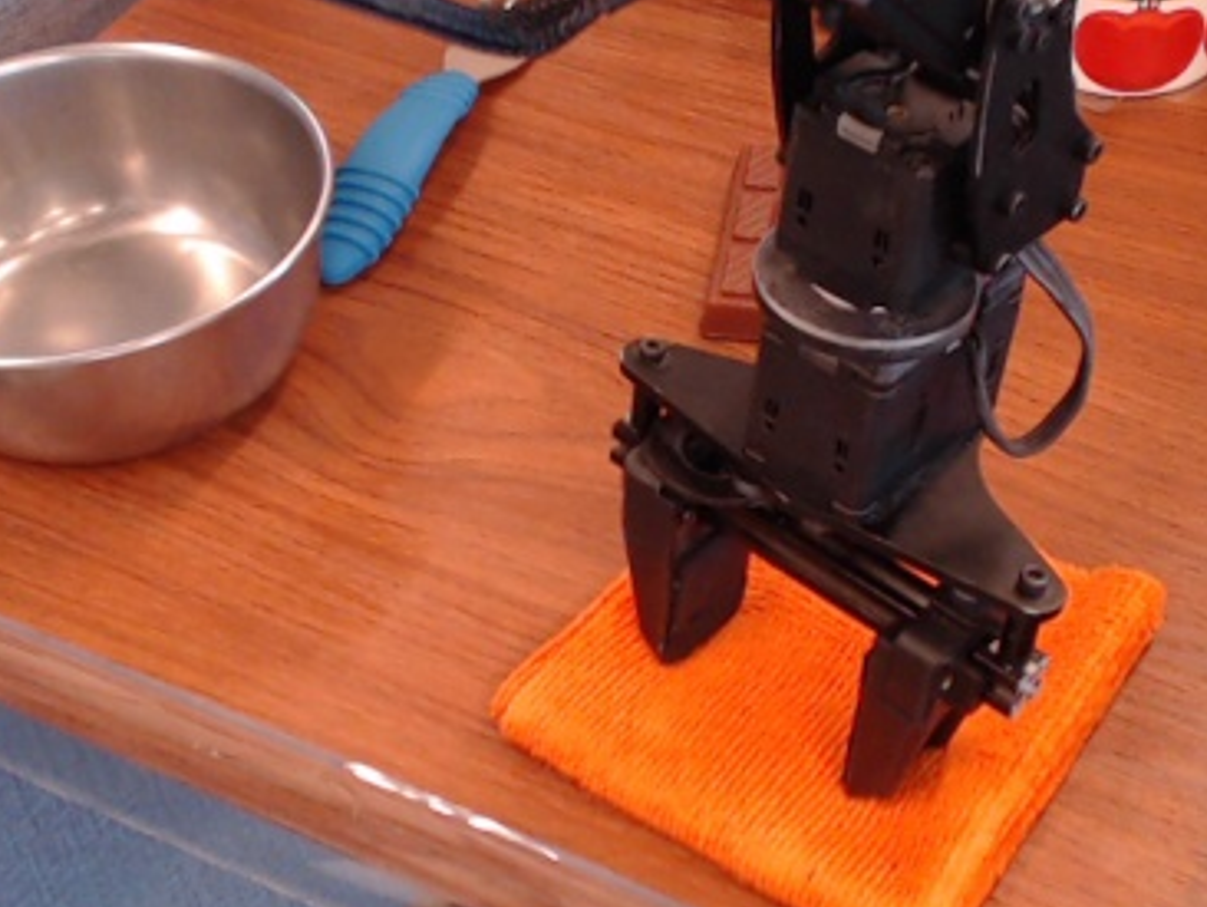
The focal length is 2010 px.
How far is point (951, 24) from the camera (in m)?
0.289
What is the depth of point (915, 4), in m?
0.279
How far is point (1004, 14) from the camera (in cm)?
29.9
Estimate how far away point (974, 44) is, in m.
0.297
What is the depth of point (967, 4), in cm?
29.0
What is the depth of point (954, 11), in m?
0.288
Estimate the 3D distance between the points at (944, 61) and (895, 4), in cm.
2.1
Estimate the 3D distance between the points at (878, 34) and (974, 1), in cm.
1.7
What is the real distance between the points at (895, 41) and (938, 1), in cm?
0.9
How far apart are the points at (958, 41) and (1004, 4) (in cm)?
1.0
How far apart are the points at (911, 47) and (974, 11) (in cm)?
1.4
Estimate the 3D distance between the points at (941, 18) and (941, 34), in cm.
0.3
